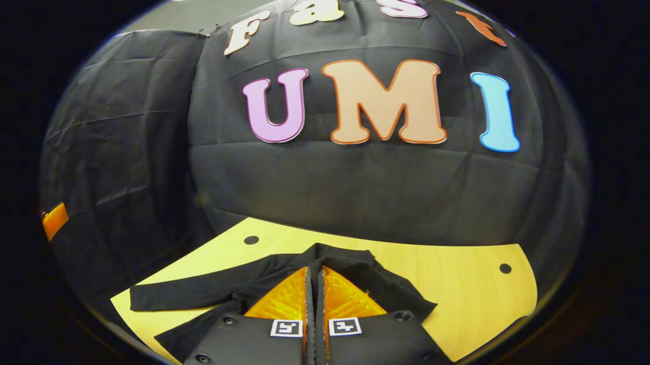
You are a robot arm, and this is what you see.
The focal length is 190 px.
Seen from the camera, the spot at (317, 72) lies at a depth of 21.5 inches.
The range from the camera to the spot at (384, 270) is 16.5 inches.
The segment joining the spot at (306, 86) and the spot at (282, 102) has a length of 4.4 inches.
